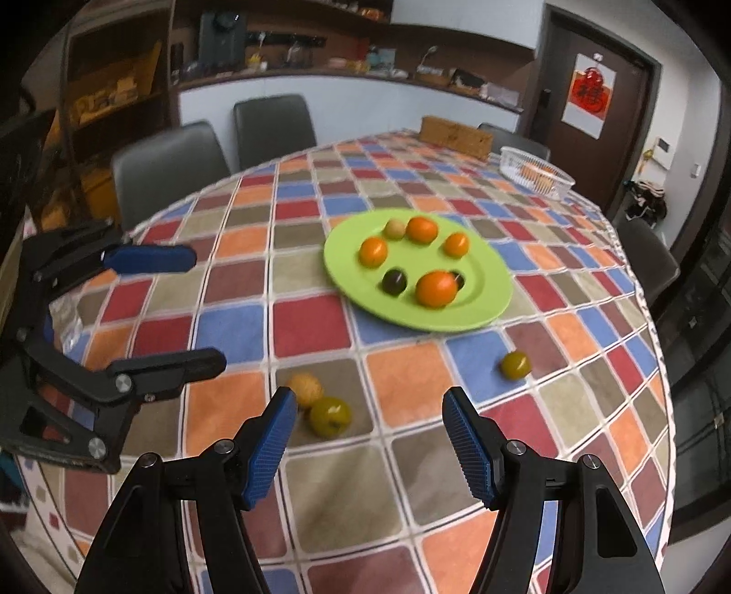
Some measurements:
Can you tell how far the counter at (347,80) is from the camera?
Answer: 1.166 metres
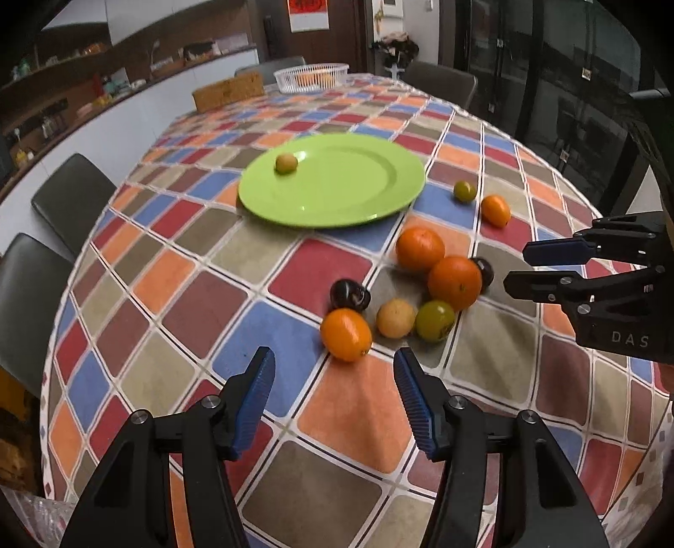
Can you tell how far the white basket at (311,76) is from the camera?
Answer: 0.626 metres
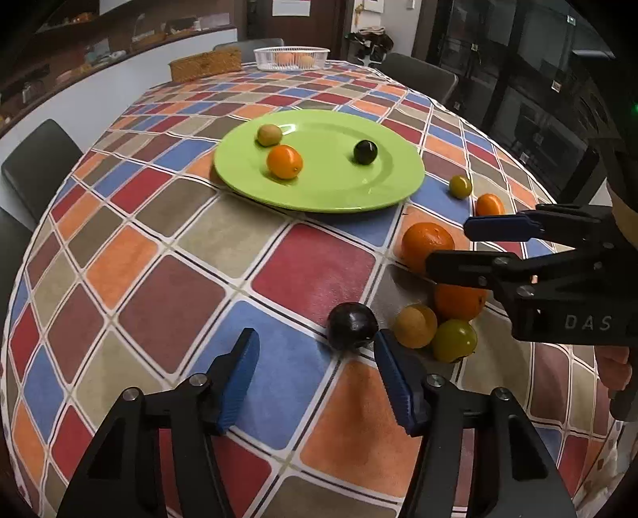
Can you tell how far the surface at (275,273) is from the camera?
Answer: 0.165 metres
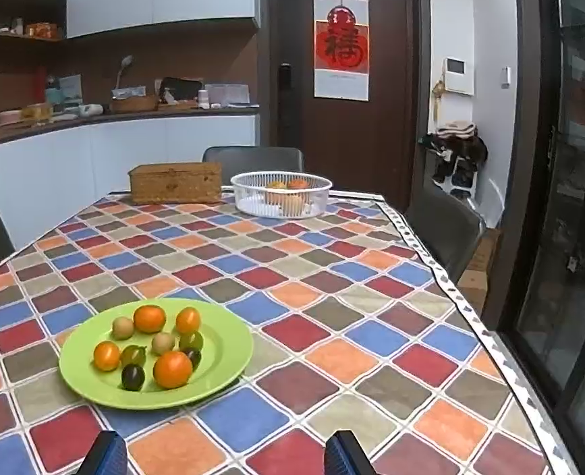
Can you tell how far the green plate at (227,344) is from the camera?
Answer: 0.460 metres
